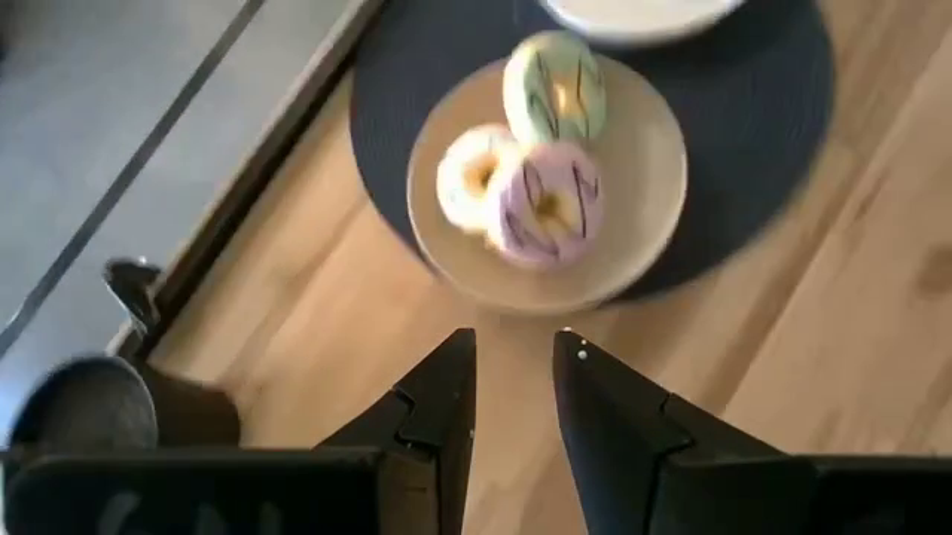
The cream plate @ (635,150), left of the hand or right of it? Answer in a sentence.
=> The cream plate @ (635,150) is positioned to the gripper's right.
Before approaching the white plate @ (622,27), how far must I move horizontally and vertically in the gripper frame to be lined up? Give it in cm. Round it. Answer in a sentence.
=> The sideways and vertical offset from the gripper's axis to the white plate @ (622,27) is 10 cm right and 11 cm up.
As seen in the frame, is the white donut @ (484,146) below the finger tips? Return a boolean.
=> False.
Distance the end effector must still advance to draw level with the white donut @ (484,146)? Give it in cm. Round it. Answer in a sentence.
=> Moving straight along its axis, the tool tip reaches the level of the white donut @ (484,146) after 27 cm.
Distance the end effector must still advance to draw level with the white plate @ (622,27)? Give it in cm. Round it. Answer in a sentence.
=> Moving straight along its axis, the tool tip reaches the level of the white plate @ (622,27) after 33 cm.
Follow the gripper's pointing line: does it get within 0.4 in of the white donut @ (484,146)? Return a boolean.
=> false
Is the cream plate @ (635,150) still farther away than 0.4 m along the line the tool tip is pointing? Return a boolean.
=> false
